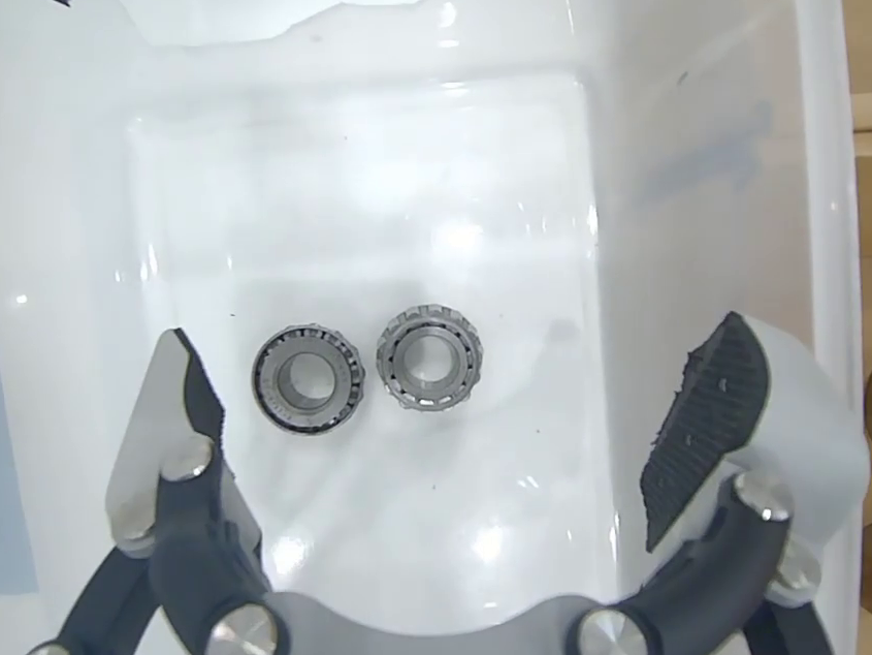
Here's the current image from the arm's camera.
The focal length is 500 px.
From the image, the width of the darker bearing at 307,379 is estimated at 37 millimeters.
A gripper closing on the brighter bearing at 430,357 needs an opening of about 36 millimeters.
